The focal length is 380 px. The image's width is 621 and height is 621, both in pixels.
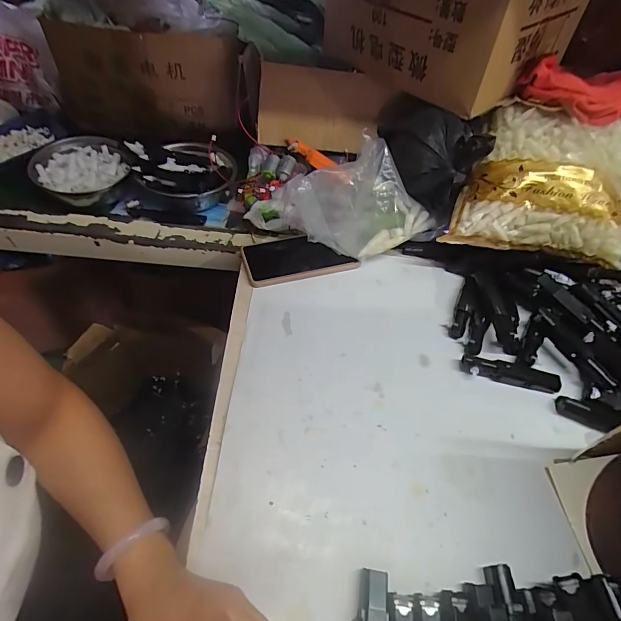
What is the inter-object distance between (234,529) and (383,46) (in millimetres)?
641

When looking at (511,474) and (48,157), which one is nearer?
(511,474)

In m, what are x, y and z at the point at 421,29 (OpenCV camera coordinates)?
(0.139, -0.351, 0.477)

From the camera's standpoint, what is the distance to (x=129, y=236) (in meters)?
0.563

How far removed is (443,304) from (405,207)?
0.155m

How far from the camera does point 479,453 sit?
1.395ft

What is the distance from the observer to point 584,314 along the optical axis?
19.77 inches

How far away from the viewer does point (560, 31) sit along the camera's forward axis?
0.512 meters

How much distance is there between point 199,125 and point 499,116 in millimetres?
496

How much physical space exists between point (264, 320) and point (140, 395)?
2.320 feet

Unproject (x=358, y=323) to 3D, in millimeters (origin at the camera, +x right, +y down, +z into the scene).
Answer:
(64, 18, 514)

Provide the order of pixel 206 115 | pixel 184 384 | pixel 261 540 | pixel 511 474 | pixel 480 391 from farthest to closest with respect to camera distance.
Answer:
1. pixel 184 384
2. pixel 206 115
3. pixel 480 391
4. pixel 511 474
5. pixel 261 540

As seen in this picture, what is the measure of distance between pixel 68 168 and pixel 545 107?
685 mm

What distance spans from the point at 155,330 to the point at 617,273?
0.836 meters

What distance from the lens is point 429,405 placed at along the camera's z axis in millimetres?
452

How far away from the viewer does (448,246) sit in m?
0.571

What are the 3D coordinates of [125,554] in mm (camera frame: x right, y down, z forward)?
(-151, 199, 312)

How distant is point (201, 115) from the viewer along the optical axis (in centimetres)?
68.1

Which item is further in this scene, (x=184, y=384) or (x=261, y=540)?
(x=184, y=384)

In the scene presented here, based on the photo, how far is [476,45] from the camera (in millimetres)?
483

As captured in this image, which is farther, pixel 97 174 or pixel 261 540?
pixel 97 174

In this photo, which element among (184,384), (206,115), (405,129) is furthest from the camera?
(184,384)

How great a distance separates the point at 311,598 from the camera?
1.078ft
